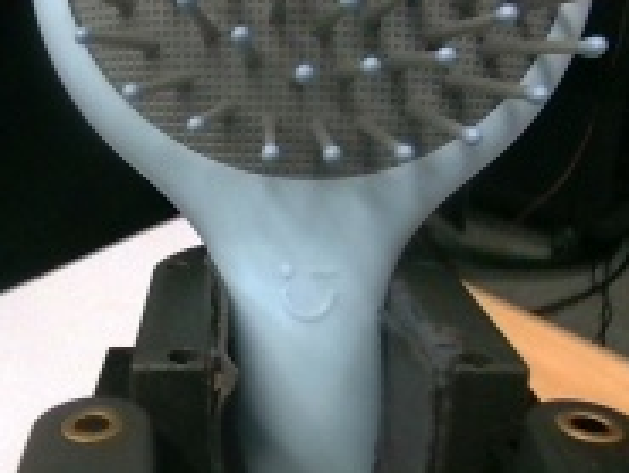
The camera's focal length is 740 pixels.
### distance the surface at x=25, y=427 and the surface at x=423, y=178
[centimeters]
34.9

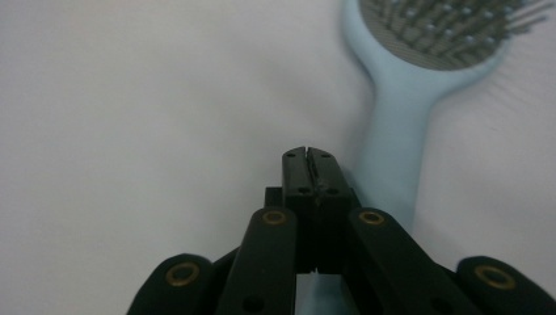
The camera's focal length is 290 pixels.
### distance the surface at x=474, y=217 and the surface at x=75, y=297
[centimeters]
15.9

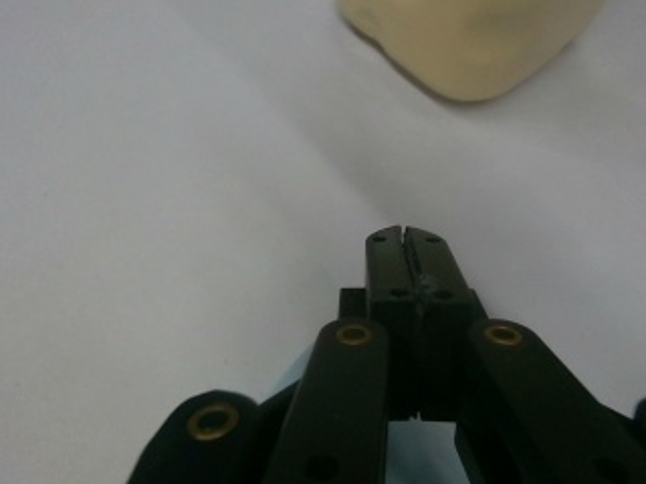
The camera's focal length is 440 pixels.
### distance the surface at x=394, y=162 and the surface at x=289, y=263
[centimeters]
5.1

